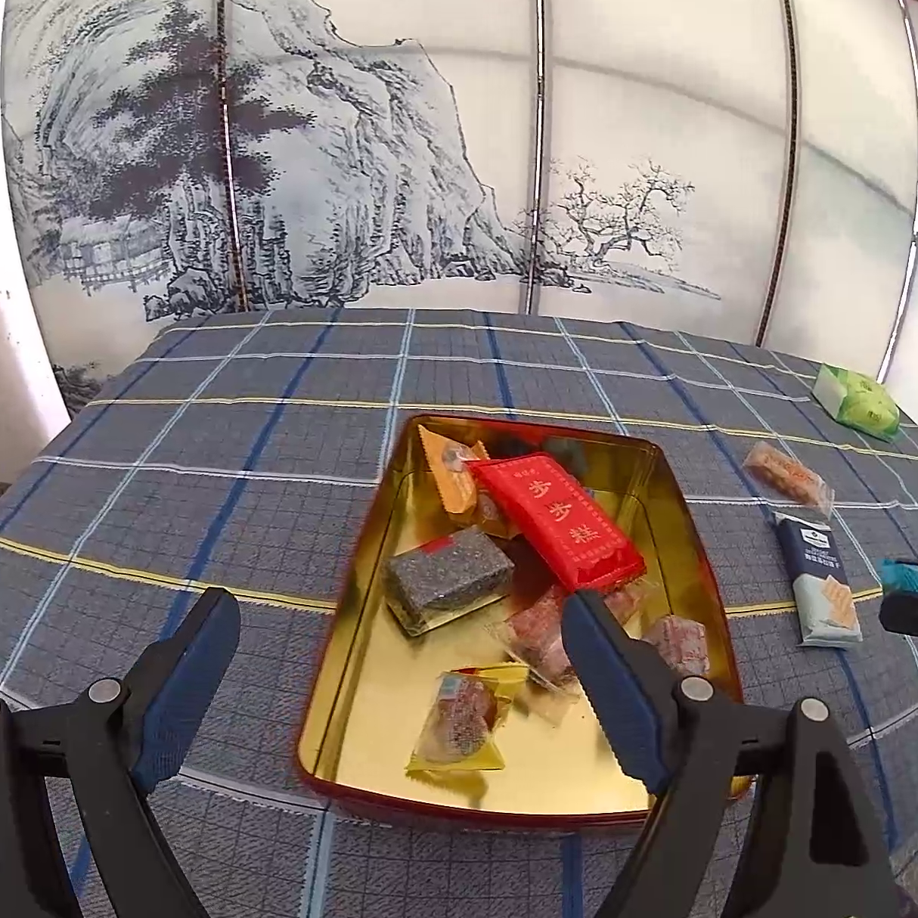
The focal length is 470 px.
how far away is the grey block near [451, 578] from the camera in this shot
8.9 in

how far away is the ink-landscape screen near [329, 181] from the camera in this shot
24.6 in

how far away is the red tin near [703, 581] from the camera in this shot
7.7 in

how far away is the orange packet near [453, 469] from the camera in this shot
11.0 in

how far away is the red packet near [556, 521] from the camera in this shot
9.5 in

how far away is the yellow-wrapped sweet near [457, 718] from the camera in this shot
6.7 in

